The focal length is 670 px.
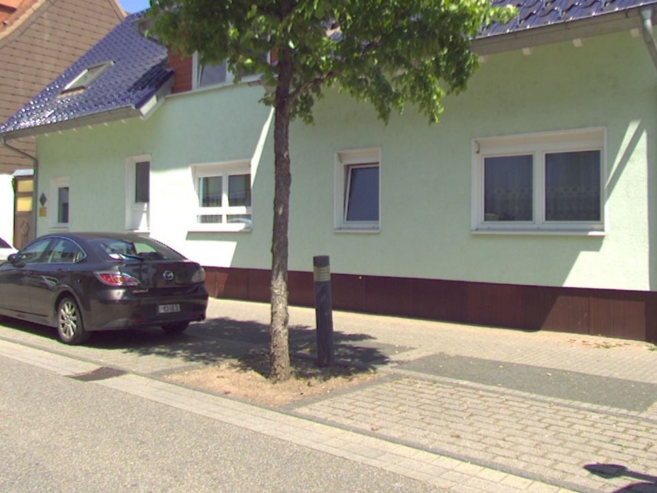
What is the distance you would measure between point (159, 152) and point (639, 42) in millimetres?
10351

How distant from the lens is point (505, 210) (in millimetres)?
10337

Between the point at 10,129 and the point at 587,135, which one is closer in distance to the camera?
the point at 587,135

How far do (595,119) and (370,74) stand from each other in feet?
10.9

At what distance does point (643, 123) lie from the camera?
8.75 metres

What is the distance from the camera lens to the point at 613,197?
8996 millimetres

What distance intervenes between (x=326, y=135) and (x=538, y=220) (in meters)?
4.18

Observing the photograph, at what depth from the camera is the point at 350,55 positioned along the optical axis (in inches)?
260

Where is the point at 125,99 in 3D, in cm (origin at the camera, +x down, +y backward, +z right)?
(-327, -1506, -466)

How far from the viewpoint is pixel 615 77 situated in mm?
8969

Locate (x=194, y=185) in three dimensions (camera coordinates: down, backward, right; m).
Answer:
(-1.32, -14.68, -2.97)

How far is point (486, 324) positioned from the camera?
1018cm

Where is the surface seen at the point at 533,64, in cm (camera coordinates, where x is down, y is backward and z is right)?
(-258, -965, 298)

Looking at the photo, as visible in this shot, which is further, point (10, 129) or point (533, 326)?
point (10, 129)

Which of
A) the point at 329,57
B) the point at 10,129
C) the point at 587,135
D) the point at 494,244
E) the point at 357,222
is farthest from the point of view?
the point at 10,129

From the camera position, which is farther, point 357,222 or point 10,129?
point 10,129

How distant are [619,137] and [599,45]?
4.27 feet

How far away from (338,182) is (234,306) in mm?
3182

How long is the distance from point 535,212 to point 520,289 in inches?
45.0

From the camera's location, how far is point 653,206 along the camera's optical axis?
28.7 ft

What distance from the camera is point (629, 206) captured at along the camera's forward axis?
29.2 ft

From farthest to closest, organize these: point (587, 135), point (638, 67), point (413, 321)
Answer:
point (413, 321) → point (587, 135) → point (638, 67)

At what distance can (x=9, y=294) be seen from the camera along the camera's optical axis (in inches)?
382
